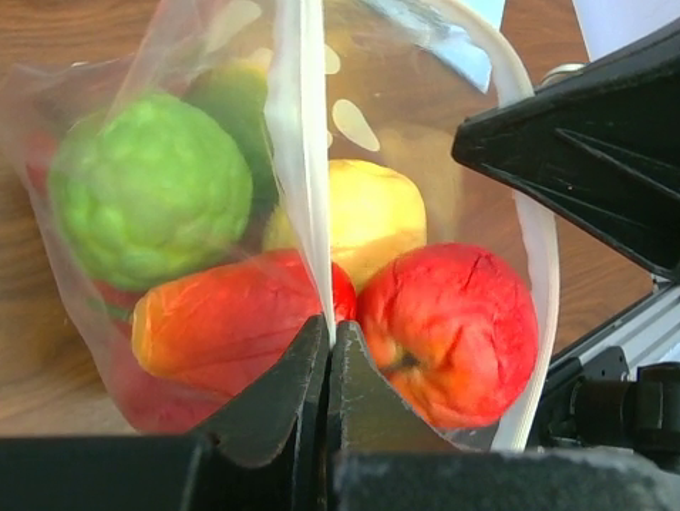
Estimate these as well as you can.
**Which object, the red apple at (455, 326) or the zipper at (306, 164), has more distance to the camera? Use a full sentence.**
Given the red apple at (455, 326) and the zipper at (306, 164), the farther one from the lens is the red apple.

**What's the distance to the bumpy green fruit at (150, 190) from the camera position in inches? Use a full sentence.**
In camera coordinates, the bumpy green fruit at (150, 190) has a depth of 8.0 inches.

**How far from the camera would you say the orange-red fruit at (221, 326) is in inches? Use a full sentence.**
The depth at the orange-red fruit at (221, 326) is 7.4 inches.

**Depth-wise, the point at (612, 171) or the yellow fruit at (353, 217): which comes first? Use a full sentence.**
Of the point at (612, 171) and the yellow fruit at (353, 217), the shallower in depth is the point at (612, 171).

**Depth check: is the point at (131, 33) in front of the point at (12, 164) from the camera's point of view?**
nope

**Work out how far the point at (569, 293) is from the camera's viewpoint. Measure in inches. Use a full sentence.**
The point at (569, 293) lies at roughly 23.1 inches from the camera.

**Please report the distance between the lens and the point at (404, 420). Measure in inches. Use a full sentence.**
The point at (404, 420) appears at a camera distance of 3.2 inches.

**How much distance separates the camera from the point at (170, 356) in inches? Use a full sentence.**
The camera is separated from the point at (170, 356) by 7.7 inches.

